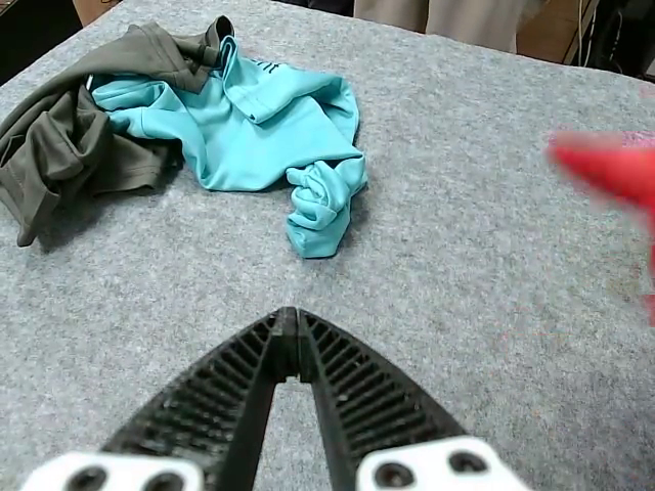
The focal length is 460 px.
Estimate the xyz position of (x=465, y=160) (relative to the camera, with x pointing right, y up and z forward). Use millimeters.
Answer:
(129, 69, 399)

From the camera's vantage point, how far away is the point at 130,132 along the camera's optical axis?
38.2cm

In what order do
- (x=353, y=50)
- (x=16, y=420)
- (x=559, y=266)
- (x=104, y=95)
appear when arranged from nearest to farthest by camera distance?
(x=16, y=420) < (x=559, y=266) < (x=104, y=95) < (x=353, y=50)

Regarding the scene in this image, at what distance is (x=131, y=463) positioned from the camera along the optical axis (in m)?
0.07

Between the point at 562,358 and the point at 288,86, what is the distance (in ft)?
0.98

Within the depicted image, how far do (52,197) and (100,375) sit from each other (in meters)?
0.13

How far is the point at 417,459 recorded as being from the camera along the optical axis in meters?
0.08

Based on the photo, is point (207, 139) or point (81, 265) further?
point (207, 139)

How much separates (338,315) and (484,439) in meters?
0.11

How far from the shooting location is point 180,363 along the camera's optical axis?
298 millimetres

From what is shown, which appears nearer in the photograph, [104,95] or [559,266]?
[559,266]

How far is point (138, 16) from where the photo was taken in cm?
55.2

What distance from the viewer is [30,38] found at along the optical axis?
162.6 cm

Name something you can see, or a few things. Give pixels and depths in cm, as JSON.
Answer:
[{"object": "grey-brown shirt", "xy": [61, 143], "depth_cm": 34.1}, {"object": "teal shirt", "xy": [256, 113], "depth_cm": 39.8}]

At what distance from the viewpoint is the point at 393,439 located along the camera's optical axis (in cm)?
8.5

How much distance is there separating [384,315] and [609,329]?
144 millimetres

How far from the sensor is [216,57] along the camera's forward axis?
42.8 cm

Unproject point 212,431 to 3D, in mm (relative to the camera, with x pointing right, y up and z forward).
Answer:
(-19, -35, 86)
